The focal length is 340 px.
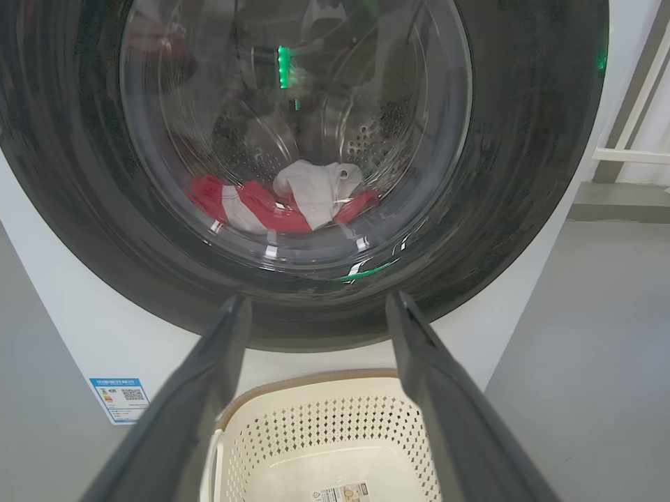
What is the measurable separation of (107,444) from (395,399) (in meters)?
0.423

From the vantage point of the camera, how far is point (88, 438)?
0.484 meters

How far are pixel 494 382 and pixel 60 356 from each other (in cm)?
79.2

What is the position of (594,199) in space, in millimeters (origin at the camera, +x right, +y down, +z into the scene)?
(947, -187, 1221)

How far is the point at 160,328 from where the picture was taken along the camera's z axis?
39.3cm

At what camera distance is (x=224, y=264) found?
34.1 cm

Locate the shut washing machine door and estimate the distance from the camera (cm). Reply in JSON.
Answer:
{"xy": [57, 210], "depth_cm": 27.1}

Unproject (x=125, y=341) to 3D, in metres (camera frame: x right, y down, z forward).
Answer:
(-0.252, 0.110, 0.398)

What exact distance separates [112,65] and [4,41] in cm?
6.6

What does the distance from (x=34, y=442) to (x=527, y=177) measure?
28.44 inches

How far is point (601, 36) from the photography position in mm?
234

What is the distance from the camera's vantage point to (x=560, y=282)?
2.925ft

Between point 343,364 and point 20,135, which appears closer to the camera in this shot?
point 20,135

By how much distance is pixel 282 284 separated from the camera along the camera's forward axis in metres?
0.350

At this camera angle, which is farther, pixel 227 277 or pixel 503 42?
pixel 227 277

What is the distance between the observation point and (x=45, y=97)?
23.6 cm

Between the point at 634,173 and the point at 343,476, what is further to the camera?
the point at 634,173

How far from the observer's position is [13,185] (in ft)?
0.920
